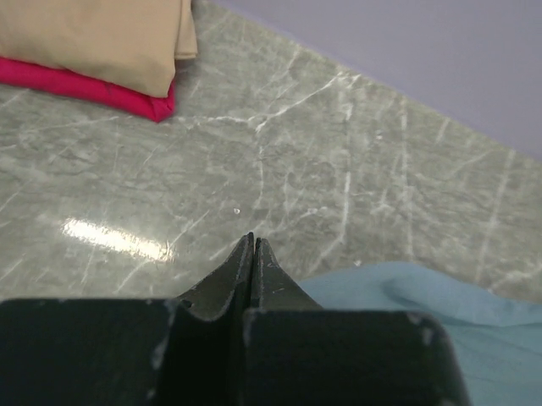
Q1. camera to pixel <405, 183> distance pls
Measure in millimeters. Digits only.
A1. 497

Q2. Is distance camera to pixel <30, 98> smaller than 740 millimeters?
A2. Yes

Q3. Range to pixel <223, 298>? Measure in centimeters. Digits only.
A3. 8.1

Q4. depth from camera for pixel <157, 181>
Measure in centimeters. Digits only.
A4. 38.2

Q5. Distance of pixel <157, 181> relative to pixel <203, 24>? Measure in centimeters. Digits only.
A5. 22.9

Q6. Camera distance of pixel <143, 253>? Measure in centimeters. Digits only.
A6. 36.1

